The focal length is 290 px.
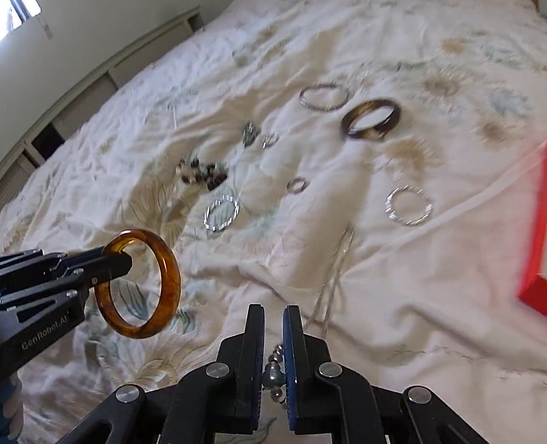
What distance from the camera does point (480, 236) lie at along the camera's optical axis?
0.19 metres

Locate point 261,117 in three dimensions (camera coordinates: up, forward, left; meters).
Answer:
(0.150, 0.396, 0.018)

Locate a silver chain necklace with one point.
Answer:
[330,281]

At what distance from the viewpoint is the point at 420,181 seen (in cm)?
24.1

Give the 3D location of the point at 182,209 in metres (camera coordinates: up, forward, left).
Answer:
(0.015, 0.324, 0.106)

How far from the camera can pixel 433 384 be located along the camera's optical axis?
13.9 cm

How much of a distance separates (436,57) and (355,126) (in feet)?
0.84

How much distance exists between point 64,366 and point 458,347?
0.32 metres

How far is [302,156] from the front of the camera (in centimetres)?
31.5

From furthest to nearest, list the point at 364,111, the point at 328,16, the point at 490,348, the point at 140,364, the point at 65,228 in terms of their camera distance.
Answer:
the point at 328,16 > the point at 65,228 > the point at 364,111 > the point at 140,364 > the point at 490,348

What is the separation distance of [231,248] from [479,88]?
0.38 metres

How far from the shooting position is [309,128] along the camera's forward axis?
1.114 feet

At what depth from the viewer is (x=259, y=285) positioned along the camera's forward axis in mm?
219

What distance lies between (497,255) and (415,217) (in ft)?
0.26

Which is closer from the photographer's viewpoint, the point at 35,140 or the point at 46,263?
the point at 46,263

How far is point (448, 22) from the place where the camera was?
0.50 metres

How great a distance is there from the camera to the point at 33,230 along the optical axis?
1.363 feet

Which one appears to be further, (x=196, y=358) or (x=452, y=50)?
(x=452, y=50)
